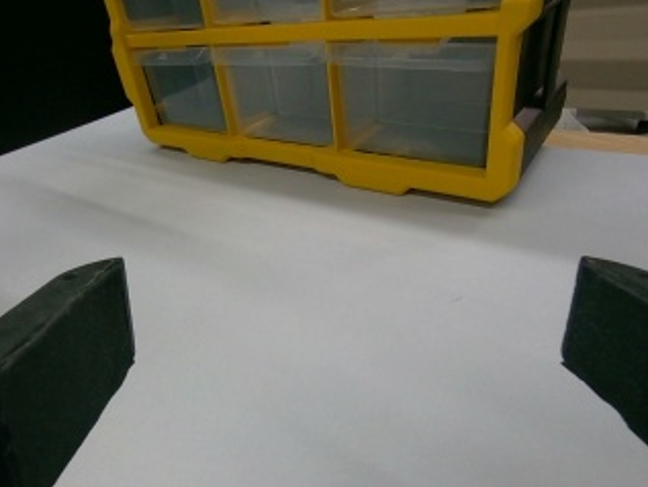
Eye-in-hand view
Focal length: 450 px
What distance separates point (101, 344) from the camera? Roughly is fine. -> 0.08 m
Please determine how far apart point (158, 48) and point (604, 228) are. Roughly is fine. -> 0.40 m
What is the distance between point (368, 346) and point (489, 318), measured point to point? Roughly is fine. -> 0.06 m
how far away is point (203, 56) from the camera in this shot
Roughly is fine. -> 0.38 m
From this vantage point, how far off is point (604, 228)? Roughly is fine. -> 0.27 m
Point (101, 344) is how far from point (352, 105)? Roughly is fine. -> 0.29 m
